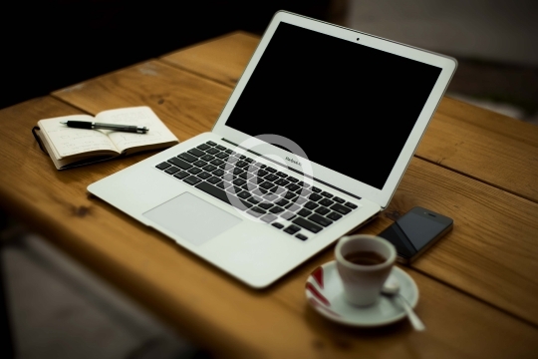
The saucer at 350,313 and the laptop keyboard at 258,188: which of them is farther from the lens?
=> laptop keyboard
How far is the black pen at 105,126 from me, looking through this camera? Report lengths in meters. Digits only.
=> 1.293
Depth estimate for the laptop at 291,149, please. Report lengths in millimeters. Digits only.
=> 1205
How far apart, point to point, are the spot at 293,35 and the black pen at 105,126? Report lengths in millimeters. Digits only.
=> 310
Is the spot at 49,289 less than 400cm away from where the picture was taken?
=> Yes.
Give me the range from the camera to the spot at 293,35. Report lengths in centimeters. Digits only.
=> 125.6
